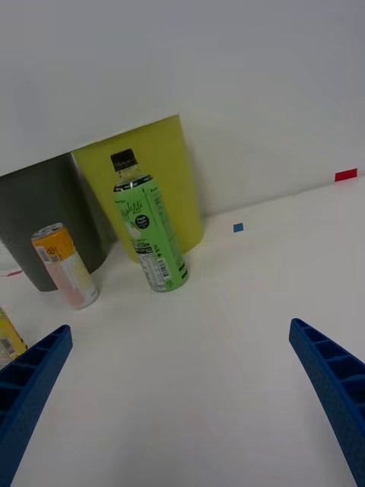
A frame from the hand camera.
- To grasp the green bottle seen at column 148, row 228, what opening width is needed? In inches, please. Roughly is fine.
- 2 in.
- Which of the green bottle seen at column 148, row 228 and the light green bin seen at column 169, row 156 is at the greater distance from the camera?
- The light green bin.
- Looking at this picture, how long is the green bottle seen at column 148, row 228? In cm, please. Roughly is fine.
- 20 cm.
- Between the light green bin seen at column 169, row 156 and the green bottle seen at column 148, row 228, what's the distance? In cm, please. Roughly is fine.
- 15 cm.
